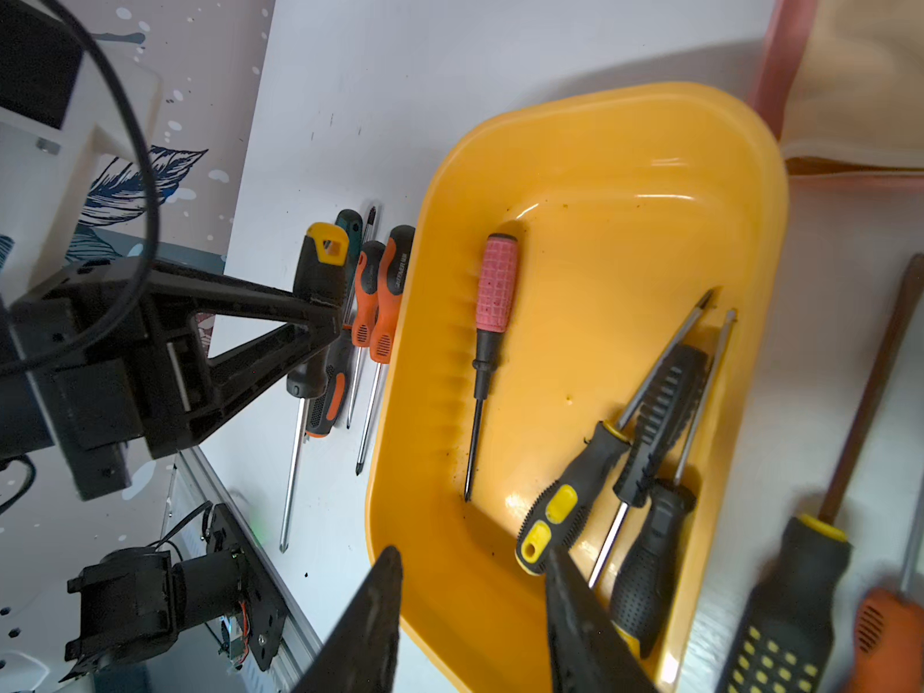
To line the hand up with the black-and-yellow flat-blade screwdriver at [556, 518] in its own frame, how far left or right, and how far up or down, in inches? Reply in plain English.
To center the black-and-yellow flat-blade screwdriver at [556, 518] on the tool axis, the gripper moves 1.7 inches right and 2.7 inches down.

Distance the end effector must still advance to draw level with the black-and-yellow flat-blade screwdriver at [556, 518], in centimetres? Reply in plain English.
The gripper's remaining advance to be level with the black-and-yellow flat-blade screwdriver at [556, 518] is 7.3 centimetres.

